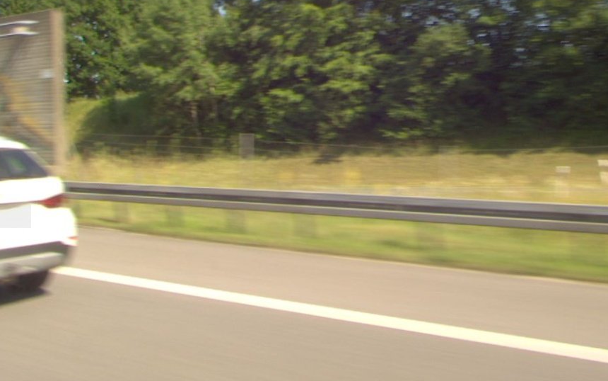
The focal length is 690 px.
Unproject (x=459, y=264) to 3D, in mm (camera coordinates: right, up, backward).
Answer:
(1876, -845, -8285)

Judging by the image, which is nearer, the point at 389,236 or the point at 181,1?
the point at 389,236

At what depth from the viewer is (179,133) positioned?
153 feet

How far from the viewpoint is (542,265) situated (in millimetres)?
7723

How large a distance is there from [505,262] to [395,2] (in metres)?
32.2

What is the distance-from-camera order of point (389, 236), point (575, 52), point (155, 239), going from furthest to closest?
point (575, 52) > point (155, 239) > point (389, 236)

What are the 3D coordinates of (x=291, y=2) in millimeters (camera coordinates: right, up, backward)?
(-759, 11204, -42581)

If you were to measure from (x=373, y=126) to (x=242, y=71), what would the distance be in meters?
9.59

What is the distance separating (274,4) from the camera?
133 ft

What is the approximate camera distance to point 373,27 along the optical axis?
3776cm

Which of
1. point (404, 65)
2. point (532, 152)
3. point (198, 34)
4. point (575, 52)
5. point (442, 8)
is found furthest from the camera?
point (198, 34)

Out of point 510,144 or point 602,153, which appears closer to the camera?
point 602,153

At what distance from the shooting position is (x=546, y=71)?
32.5 metres

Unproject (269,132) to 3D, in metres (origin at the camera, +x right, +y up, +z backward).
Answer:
(-2.06, 3.40, -42.65)

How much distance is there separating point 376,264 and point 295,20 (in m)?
35.2

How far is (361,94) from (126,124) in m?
23.2

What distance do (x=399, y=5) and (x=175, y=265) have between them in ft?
111

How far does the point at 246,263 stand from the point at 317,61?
1265 inches

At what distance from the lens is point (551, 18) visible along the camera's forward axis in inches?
1231

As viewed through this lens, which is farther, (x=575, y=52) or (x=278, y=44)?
(x=278, y=44)

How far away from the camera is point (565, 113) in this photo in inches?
1234

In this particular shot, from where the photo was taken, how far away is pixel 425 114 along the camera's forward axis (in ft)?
118

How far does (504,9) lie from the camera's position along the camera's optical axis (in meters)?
36.2
